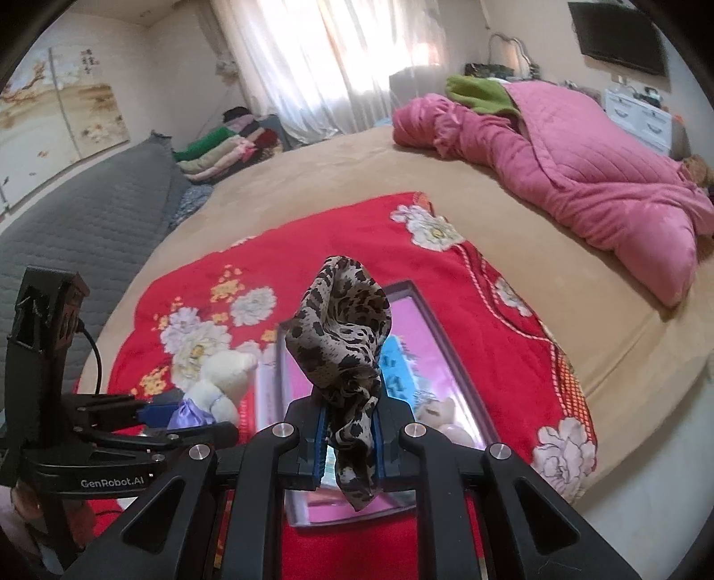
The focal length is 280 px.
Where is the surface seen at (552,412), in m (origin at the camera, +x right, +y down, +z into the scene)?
(0.229, 0.123, 0.235)

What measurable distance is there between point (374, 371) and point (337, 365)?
0.015 meters

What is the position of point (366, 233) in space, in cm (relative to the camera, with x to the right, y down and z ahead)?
(3.1, -15.2, 57.1)

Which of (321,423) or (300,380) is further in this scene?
(300,380)

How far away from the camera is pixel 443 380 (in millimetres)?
316

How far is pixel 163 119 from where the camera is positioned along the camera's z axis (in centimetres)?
161.8

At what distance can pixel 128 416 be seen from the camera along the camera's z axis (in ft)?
0.457

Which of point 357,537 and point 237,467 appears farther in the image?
point 357,537

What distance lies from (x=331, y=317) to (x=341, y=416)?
0.037m

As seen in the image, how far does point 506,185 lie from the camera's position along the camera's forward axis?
23.95 inches

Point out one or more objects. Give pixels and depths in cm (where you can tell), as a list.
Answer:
- grey quilted sofa (89, 209)
- painted wall (57, 106)
- leopard cloth (343, 329): 10.3 cm

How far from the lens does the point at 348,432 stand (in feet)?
0.273

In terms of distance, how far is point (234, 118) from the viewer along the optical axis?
6.579ft

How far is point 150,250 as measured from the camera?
1052 millimetres

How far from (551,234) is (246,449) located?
617mm

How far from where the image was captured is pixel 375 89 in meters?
2.079

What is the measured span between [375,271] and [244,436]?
34.9 cm

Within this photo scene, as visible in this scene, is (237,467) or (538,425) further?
(538,425)
